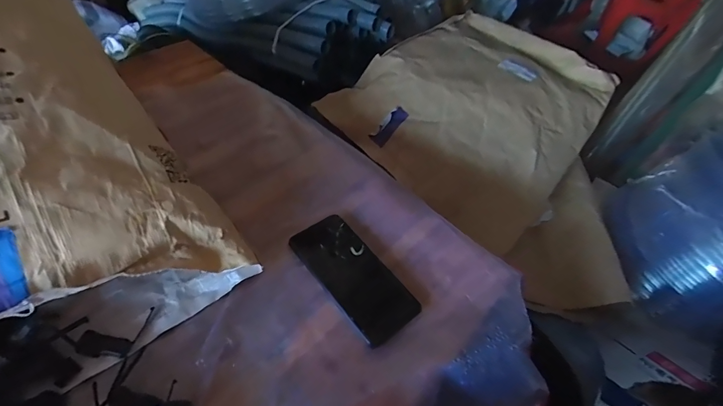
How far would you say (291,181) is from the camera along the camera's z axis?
52.0cm

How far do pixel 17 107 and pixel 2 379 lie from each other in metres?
0.24

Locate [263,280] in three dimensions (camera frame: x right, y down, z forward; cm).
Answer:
(-11.1, 8.8, 41.6)

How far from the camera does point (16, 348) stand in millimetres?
329

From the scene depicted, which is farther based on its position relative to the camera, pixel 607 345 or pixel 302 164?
pixel 607 345

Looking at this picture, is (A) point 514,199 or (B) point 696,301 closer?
(B) point 696,301

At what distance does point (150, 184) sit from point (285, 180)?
189 millimetres

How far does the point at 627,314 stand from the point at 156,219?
30.21 inches

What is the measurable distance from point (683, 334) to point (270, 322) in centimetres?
70.6

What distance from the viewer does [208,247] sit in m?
0.38

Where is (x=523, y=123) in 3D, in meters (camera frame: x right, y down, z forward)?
(0.356, -0.176, 0.806)

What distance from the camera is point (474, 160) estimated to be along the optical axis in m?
0.77

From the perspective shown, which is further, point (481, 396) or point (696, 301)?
point (696, 301)

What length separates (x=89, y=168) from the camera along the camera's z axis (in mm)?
337

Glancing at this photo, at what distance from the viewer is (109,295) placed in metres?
0.38

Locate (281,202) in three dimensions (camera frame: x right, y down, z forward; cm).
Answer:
(-10.9, -0.1, 49.8)

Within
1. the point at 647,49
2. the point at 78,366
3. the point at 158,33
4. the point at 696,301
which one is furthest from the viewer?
the point at 647,49

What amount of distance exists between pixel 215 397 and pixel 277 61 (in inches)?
27.53

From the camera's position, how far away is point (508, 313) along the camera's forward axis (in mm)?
418

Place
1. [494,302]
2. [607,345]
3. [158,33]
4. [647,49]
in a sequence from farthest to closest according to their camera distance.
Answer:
[647,49] → [158,33] → [607,345] → [494,302]

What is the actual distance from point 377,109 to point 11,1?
0.55 metres

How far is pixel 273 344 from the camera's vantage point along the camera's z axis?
36.9 centimetres

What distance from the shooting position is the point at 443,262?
1.473ft
